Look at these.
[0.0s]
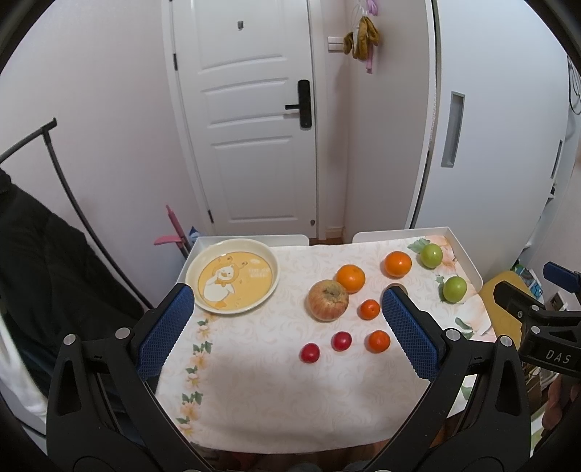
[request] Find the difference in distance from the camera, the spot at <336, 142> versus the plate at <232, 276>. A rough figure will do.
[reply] about 73 centimeters
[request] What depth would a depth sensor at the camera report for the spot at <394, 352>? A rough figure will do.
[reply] about 30 centimeters
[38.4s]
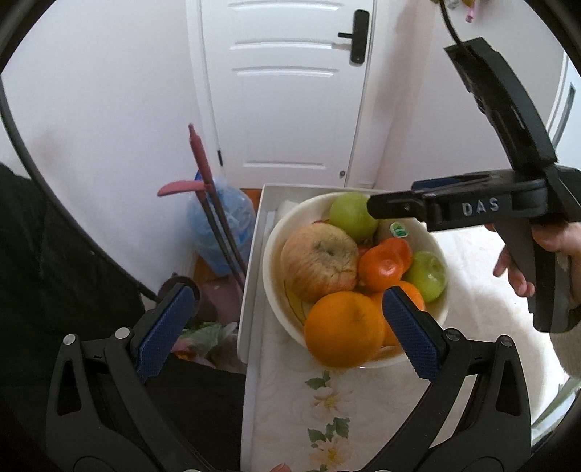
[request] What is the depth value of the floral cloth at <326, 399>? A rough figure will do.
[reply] about 15 centimeters
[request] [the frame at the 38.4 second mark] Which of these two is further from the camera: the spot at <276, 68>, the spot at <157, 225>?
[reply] the spot at <276, 68>
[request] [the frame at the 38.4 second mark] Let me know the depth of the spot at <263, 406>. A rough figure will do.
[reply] about 14 centimeters
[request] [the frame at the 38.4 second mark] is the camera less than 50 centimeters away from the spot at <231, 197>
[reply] nope
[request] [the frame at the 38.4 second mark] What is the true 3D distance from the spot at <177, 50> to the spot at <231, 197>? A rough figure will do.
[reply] about 66 centimeters
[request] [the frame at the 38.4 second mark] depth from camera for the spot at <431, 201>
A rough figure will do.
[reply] about 11 centimeters
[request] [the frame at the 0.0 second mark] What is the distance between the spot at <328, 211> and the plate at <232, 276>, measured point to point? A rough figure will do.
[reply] about 111 centimeters
